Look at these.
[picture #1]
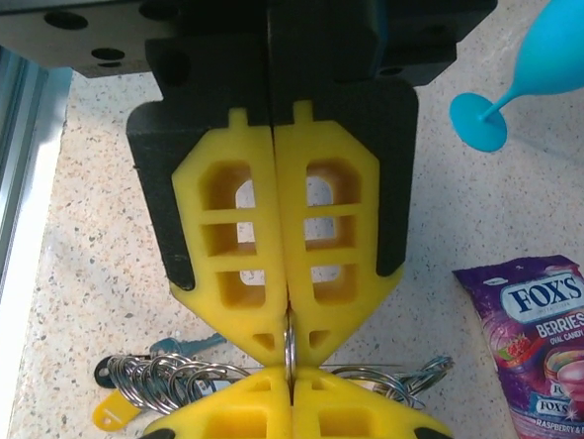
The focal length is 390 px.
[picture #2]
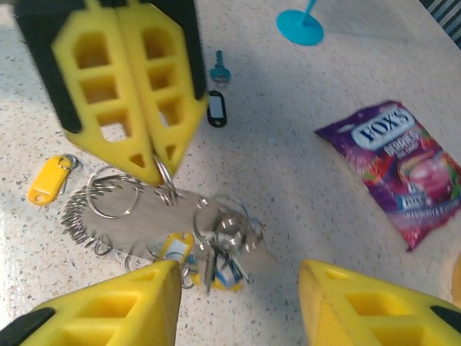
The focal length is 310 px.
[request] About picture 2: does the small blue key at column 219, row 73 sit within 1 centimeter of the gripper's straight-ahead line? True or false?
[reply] false
